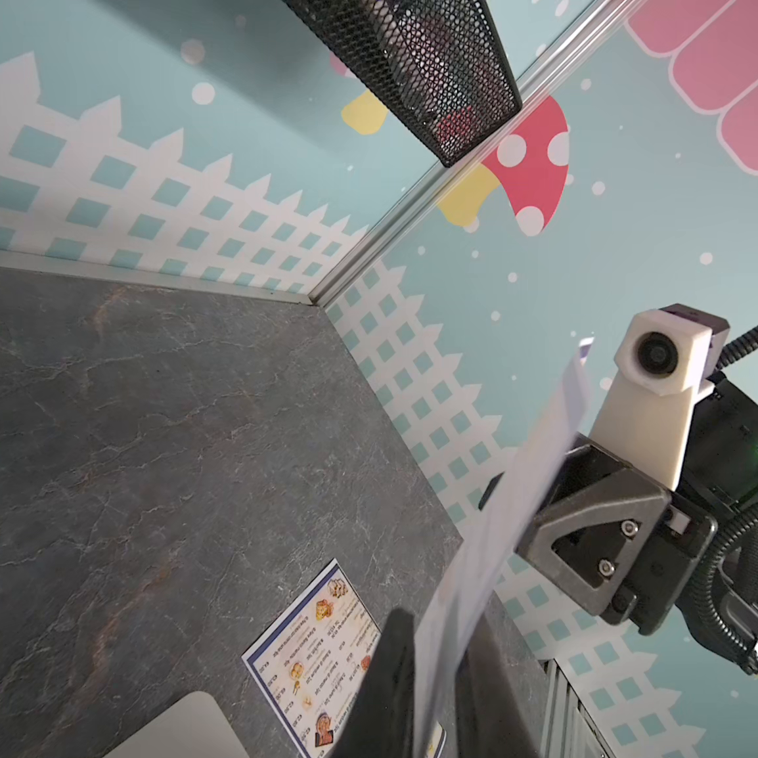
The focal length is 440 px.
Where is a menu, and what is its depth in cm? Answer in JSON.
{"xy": [307, 661], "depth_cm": 39.3}
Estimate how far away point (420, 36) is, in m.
0.277
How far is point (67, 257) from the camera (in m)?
0.455
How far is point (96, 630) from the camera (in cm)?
28.7
